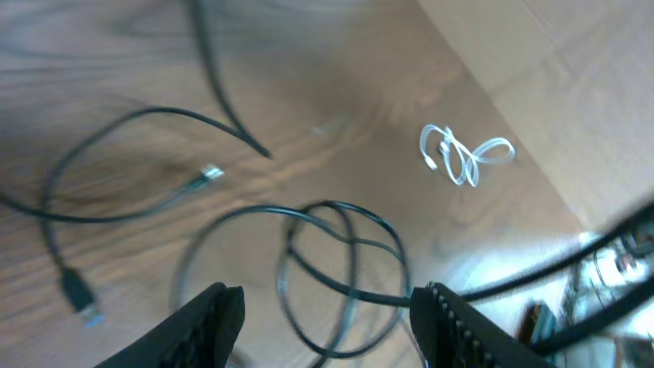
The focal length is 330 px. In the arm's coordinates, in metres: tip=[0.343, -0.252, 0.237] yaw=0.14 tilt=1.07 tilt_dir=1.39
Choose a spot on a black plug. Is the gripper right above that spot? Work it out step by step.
Black plug: at (78, 292)
Going straight down, the gripper lands at: (178, 348)
Error right in the image: about -0.083 m
Error up in the image: about 0.035 m
Image right, in the arm's axes = (cos(yaw), sin(yaw)) = (cos(0.14), sin(0.14)) = (0.990, 0.140)
Image up, in the arm's axes = (-sin(yaw), cos(yaw)) = (-0.140, 0.990)
Move = error right * image right + error up * image up = -0.083 * (0.990, 0.140) + 0.035 * (-0.140, 0.990) = (-0.087, 0.023) m
New position = tip + move = (0.343, -0.252) + (-0.087, 0.023) = (0.256, -0.229) m
Distance to move = sqrt((-0.087)^2 + 0.023^2) = 0.090 m
Lined up (within 0.02 m)? 0.090 >= 0.02, so no
